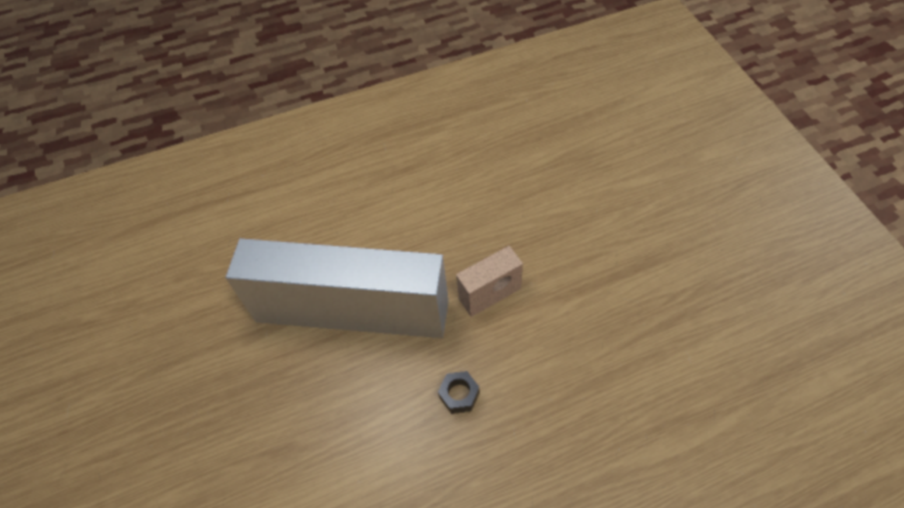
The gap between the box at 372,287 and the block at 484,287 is 12 millimetres.
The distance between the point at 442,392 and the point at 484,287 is 122 millimetres.
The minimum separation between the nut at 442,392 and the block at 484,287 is 74 millimetres.
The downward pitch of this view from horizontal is 58°.
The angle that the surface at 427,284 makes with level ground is 0°.
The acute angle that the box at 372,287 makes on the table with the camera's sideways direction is 7°.
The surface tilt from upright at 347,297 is 0°.
